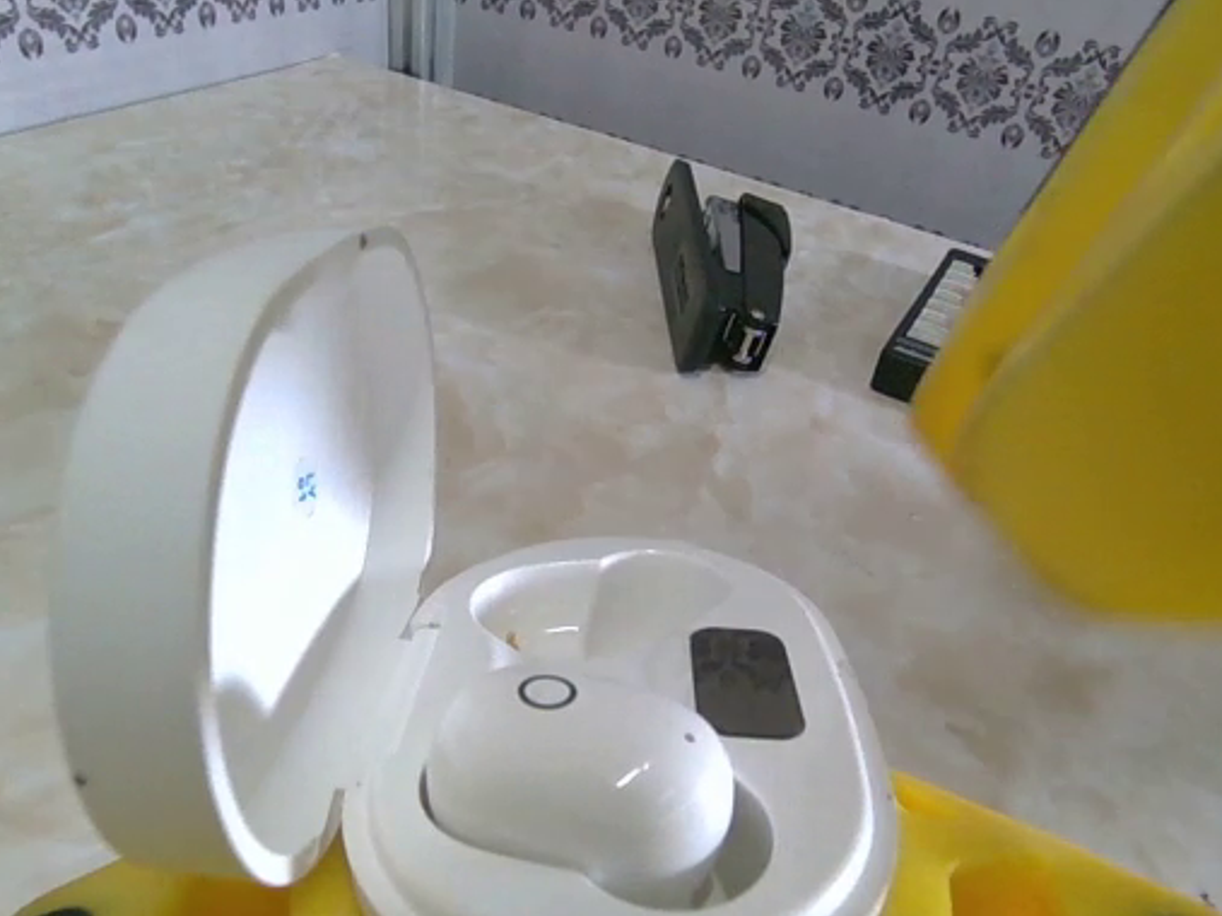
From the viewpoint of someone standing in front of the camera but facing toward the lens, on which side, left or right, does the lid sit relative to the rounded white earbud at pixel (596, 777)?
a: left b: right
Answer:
b
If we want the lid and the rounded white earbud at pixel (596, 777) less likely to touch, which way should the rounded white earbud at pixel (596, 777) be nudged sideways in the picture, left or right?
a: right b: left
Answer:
a
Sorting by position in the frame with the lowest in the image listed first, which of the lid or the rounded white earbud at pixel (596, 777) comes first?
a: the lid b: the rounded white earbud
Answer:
b
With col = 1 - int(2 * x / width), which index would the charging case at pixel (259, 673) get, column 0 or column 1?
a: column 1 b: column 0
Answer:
a
